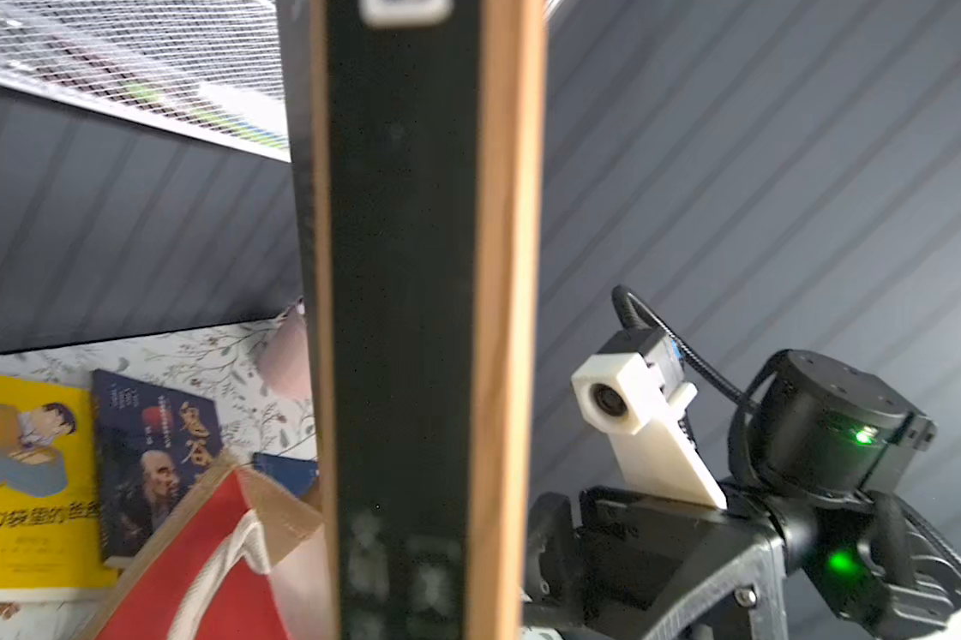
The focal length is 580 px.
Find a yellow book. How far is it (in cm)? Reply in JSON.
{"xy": [9, 507], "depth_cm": 48.4}
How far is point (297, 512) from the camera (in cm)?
39.7
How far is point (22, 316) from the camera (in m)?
0.605
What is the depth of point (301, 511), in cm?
39.7
